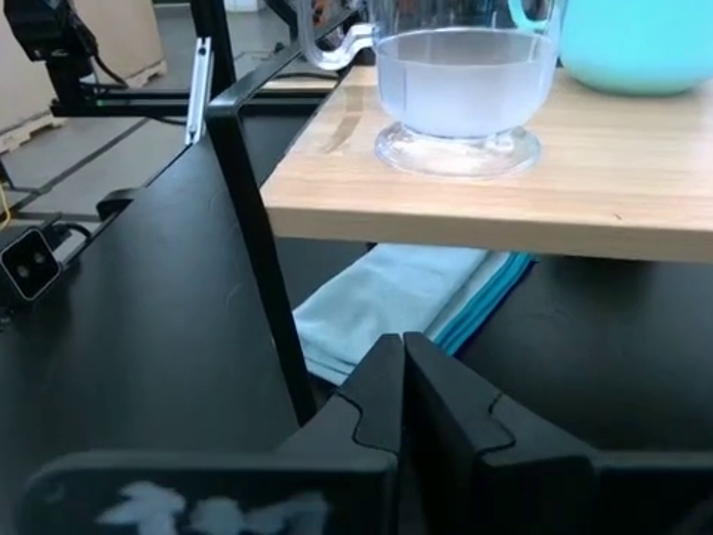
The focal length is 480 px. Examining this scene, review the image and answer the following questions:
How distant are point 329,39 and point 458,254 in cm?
23.4

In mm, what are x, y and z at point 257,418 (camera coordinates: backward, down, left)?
(-277, 87, 57)

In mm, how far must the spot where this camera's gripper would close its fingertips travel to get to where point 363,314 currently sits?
222

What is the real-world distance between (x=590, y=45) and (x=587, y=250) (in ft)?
0.510

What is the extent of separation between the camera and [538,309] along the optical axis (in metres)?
0.349

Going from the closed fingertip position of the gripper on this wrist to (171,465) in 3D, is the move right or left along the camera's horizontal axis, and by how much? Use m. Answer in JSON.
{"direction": "left", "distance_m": 0.023}

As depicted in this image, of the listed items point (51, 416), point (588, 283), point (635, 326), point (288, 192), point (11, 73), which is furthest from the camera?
point (11, 73)

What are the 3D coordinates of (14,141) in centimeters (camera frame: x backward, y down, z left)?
(-277.9, -74.0, 201.9)

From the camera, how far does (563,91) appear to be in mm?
263

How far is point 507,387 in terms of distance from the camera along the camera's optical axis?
0.962ft

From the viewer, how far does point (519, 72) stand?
0.163 meters

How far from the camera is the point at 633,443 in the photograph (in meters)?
0.260

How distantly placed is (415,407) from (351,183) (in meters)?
0.106

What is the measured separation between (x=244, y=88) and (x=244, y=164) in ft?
0.088

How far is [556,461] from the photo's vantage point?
0.042 meters

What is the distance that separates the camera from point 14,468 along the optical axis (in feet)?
0.832

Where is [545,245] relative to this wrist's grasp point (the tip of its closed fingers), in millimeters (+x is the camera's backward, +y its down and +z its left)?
(-46, -26, -52)

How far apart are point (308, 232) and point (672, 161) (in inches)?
5.61

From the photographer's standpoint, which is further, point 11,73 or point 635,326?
point 11,73

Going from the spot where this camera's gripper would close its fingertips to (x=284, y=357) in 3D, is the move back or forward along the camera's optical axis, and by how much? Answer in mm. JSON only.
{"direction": "forward", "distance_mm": 79}

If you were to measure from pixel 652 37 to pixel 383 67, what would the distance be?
151 mm

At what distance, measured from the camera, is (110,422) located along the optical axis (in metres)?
0.275

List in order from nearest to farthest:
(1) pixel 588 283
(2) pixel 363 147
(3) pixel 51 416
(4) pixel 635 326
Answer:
1. (2) pixel 363 147
2. (3) pixel 51 416
3. (4) pixel 635 326
4. (1) pixel 588 283

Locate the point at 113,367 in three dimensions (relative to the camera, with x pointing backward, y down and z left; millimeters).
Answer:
(-310, 66, 159)

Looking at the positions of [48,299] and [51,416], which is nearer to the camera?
[51,416]

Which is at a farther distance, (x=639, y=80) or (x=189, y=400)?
(x=189, y=400)

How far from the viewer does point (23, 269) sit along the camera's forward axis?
0.348m
